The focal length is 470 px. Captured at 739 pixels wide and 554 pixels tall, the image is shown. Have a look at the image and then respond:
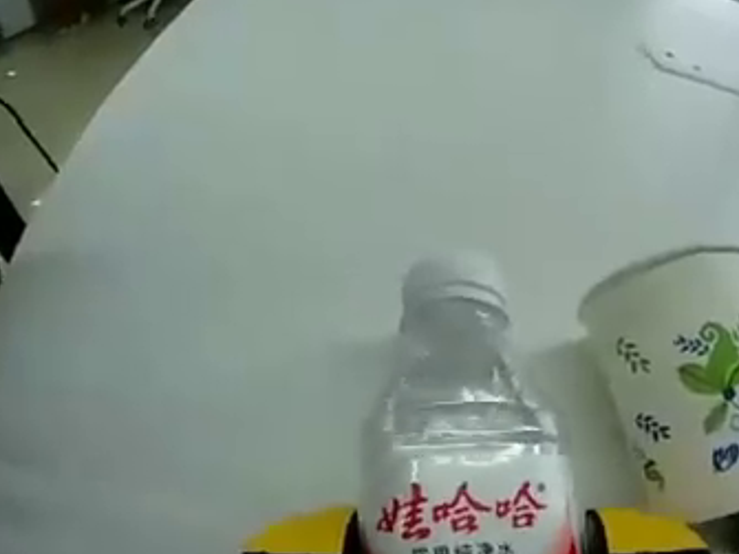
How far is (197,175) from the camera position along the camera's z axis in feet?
0.731

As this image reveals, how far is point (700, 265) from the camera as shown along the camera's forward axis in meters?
0.111

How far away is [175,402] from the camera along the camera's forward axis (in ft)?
0.500

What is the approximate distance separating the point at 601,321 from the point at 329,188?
0.442ft

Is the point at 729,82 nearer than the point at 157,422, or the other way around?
the point at 157,422

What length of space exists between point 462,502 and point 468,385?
1.07 inches

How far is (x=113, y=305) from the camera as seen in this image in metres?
0.177

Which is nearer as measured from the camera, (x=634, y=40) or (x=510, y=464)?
(x=510, y=464)

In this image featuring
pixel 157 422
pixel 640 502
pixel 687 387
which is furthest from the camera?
pixel 157 422

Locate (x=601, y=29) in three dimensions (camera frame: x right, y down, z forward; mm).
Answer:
(211, -251, 371)

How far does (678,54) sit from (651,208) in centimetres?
29.8

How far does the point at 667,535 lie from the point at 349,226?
16.5 centimetres

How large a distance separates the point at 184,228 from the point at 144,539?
0.428 ft

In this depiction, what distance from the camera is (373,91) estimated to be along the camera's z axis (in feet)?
0.879

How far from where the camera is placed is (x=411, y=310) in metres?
0.120

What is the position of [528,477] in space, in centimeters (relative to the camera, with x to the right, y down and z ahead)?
(2.9, 3.8, 7.8)

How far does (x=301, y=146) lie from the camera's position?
0.768ft

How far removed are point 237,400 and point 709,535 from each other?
17.6 centimetres

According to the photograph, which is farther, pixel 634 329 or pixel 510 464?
pixel 634 329

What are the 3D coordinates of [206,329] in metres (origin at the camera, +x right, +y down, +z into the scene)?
(-0.063, 0.019, 0.170)

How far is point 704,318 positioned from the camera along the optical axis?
0.104 metres

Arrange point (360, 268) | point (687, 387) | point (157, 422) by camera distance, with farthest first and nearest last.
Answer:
point (360, 268), point (157, 422), point (687, 387)

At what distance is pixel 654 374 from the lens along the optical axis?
0.110 m
